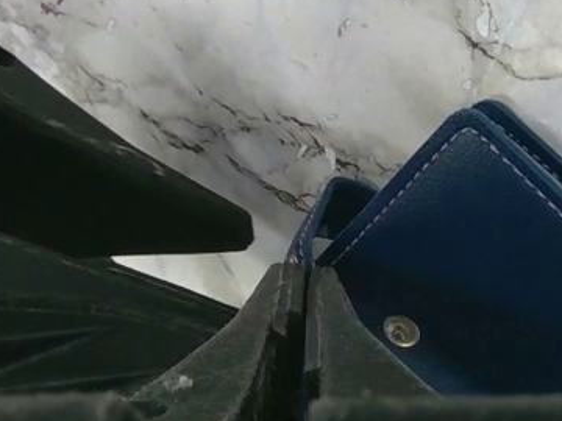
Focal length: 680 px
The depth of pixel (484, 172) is 13 cm.
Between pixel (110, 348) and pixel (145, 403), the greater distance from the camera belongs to pixel (110, 348).
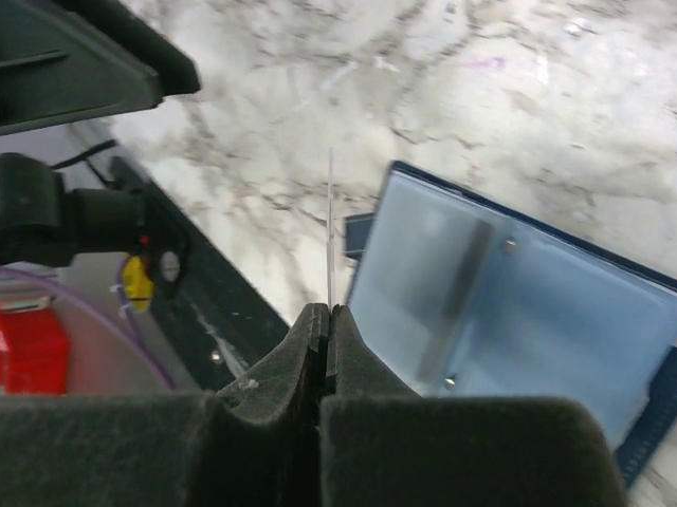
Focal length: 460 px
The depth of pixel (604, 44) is 17 cm.
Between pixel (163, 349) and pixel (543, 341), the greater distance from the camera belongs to pixel (163, 349).
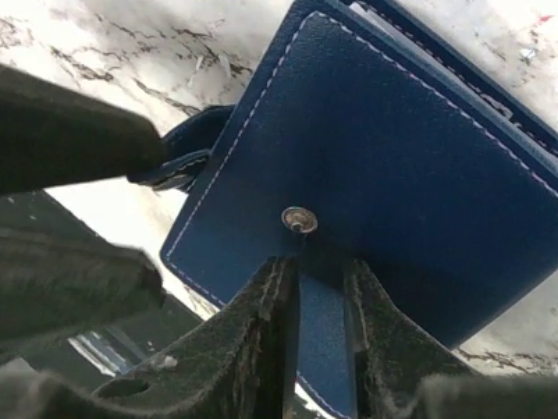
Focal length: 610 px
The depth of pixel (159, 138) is 13 cm.
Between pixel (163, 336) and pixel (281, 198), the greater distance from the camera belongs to pixel (163, 336).
